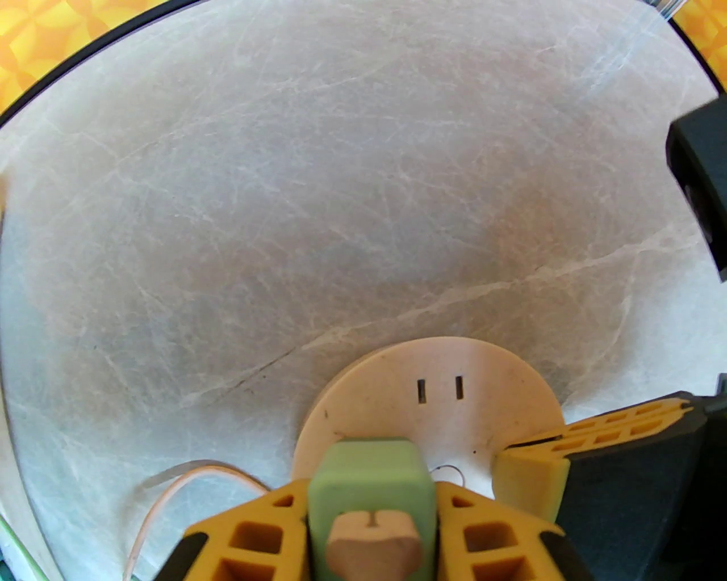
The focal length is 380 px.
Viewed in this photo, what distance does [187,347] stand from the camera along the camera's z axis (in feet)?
0.47

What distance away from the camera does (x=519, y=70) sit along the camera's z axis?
6.58 inches

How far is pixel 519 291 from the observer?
5.96 inches

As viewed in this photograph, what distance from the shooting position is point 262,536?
68mm

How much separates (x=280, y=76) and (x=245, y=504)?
7.03 inches

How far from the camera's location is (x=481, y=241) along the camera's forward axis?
0.15 m

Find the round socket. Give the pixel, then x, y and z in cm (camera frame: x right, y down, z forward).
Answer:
(454, 392), at (2.9, 2.8, 11.6)

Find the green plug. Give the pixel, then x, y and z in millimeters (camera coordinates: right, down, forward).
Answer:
(366, 470), at (1, 33, 70)

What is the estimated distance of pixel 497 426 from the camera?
114 millimetres

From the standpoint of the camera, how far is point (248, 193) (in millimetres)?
151

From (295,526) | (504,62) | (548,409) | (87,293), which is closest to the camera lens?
(295,526)

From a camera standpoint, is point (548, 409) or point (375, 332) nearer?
point (548, 409)

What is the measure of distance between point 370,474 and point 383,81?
168 millimetres

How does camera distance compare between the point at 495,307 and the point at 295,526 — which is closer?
the point at 295,526

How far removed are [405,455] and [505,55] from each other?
0.21 meters

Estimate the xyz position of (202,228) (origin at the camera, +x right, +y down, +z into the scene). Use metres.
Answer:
(-0.067, -0.031, 0.148)

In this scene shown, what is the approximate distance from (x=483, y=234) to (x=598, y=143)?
0.10 m

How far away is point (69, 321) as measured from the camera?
0.14m

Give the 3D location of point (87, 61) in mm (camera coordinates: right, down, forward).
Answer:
(-187, -164, 158)
